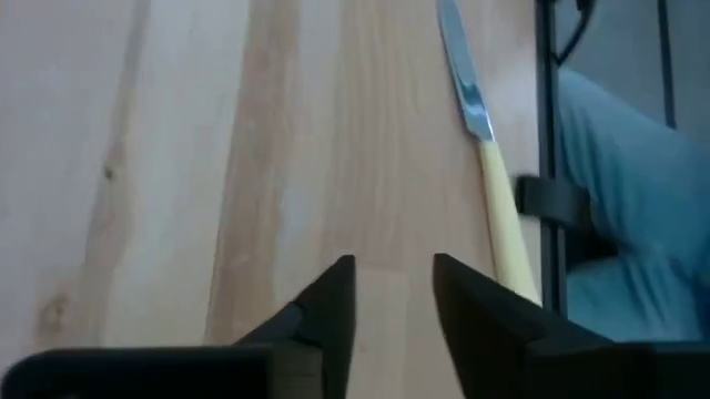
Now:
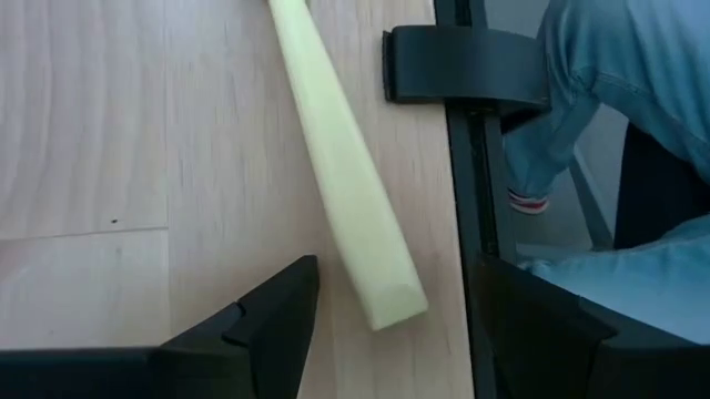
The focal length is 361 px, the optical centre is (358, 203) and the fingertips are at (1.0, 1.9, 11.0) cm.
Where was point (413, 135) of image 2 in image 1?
[527, 230]
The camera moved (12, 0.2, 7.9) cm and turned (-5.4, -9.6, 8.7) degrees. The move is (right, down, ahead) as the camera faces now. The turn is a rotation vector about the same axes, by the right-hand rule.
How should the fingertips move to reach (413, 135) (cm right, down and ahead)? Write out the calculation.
Match in image 1: (527, 230)
Lens distortion: small
Without the rotation = (527, 230) rotated by (5.4, 9.6, -8.7) degrees = (608, 164)
Shift in x = 608 - 413 = 195 px
Pixels from centre = 608 - 358 = 250 px
Depth = (focal length * move right - pixels from centre * move ahead) / shift = (361 * 12 - 250 * 7.9) / 195 = (4332 - 1975) / 195 = 2357 / 195 = 12.1 cm
Right of the camera = (x - centre x) * depth / focal length = (413 - 358) * 12.1 / 361 = 1.8 cm
Down from the camera = (y - centre y) * depth / focal length = (135 - 203) * 12.1 / 361 = -2.3 cm
From the fingertips = (right, down, depth) - fingertips = (1.8, -2.3, 12.1) - (1.0, 1.9, 11.0) = (0.8, -4.2, 1.1) cm
Between the fingers? no
